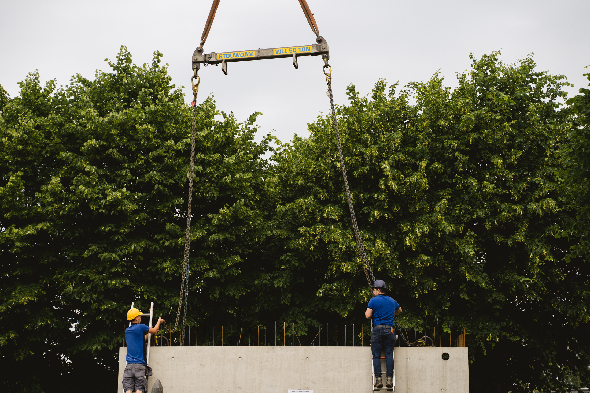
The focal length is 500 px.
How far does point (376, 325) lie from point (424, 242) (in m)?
7.84

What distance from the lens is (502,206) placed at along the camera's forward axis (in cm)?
1574

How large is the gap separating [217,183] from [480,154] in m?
9.06

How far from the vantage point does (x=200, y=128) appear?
17.6 metres

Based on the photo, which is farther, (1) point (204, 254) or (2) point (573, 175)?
(1) point (204, 254)

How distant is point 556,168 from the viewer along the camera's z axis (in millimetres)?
15594

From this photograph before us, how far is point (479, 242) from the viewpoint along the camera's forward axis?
16.8 m

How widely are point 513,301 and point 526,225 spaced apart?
3041 millimetres

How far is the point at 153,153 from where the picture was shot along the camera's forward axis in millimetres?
16250

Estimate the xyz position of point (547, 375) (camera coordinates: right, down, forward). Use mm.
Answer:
(9259, 6579, 18344)

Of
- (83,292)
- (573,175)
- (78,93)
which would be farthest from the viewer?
(78,93)

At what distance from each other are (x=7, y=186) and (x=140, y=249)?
425 cm

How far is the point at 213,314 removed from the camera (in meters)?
18.0

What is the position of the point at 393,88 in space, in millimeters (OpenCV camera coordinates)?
(3778, -4152, 19125)

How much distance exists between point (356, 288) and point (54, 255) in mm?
9950

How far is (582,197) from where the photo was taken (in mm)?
12023

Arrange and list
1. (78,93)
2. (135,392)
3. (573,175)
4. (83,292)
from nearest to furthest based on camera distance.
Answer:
(135,392) < (573,175) < (83,292) < (78,93)

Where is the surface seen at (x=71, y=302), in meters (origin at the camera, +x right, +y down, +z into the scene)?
(-7.23, 3.42, 16.16)

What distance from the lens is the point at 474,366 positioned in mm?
18188

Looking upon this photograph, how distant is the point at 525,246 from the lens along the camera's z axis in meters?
15.6

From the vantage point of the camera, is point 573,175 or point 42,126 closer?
point 573,175

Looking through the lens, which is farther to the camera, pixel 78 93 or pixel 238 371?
pixel 78 93

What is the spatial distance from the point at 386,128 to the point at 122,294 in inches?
415
